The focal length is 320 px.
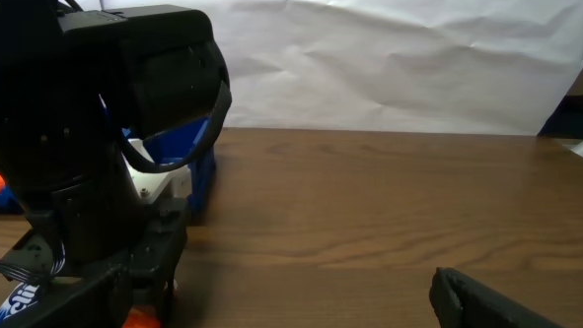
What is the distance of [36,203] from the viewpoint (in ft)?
0.519

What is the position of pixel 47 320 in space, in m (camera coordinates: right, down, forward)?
(-0.048, 0.031, 0.062)

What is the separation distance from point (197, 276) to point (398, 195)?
0.281 m

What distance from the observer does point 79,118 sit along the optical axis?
15.2cm

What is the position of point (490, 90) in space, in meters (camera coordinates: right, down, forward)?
(0.362, -0.134, 0.594)

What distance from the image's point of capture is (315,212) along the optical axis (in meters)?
0.401

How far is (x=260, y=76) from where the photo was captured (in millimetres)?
554

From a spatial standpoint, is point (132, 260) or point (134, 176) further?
point (134, 176)

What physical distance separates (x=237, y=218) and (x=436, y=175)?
311mm

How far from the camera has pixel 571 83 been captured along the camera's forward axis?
23.33 inches

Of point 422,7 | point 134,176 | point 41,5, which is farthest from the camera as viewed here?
point 422,7

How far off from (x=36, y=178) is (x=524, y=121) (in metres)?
0.752

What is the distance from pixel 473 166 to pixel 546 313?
27.9 cm

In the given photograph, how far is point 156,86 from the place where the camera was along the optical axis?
157 mm

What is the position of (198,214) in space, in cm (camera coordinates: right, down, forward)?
(-11.0, 6.0, 38.1)

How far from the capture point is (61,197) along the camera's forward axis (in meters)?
0.159

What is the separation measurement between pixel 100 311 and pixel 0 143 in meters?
0.107

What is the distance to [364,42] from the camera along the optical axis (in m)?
0.534

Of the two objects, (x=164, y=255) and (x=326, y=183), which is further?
(x=326, y=183)

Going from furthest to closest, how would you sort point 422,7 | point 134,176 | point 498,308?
point 422,7 > point 134,176 > point 498,308

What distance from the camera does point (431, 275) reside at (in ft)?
1.055

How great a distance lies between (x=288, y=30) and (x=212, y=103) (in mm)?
386

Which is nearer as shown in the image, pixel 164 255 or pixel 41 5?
pixel 41 5
